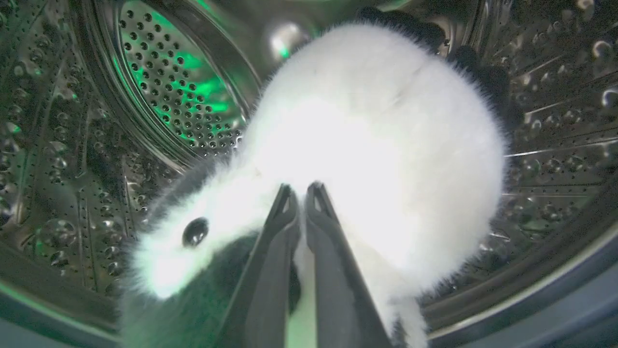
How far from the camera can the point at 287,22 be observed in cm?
30.0

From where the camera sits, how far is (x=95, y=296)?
5.15 inches

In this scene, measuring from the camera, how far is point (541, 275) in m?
0.12

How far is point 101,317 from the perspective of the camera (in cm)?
12.7

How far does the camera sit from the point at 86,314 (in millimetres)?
122

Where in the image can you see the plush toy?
(381, 145)

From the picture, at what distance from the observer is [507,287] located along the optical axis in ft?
0.45

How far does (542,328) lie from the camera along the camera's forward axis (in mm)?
108

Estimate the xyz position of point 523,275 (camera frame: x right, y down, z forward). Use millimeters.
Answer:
(130, 63, 133)

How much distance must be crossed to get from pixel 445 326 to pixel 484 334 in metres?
0.02

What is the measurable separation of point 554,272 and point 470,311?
51 millimetres

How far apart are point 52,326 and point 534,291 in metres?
0.25

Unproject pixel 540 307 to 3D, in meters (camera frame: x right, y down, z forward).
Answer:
(0.123, 0.072, 0.114)

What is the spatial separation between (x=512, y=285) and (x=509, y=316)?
0.78 inches

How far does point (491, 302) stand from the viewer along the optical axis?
0.14 meters
